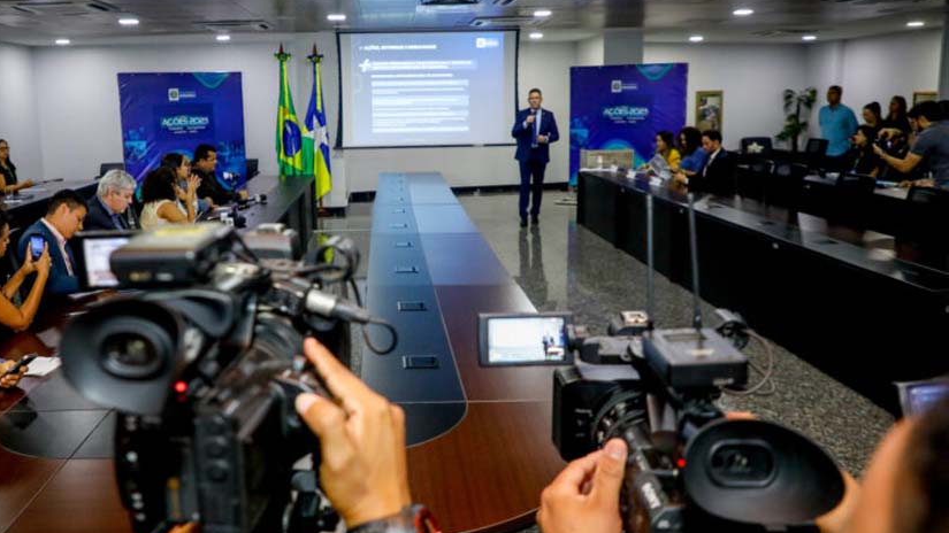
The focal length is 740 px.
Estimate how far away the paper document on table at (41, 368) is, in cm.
246.3
